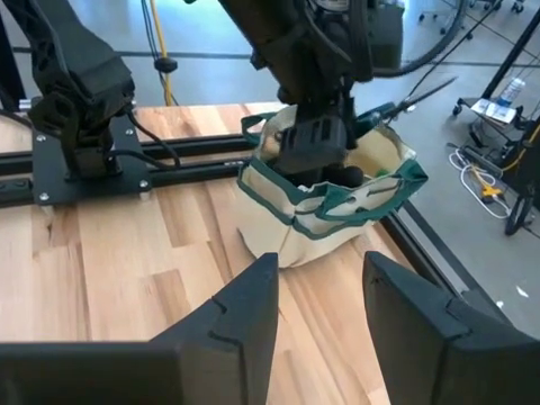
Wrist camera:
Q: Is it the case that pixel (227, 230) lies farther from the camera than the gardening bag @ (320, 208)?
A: Yes
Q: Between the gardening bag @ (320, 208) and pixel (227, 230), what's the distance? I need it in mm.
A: My estimate is 163mm.
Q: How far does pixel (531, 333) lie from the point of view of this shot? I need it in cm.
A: Around 149.4cm.
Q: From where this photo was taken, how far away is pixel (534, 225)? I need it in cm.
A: About 201.0cm.
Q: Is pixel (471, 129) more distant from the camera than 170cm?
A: Yes
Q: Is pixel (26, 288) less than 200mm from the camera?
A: No
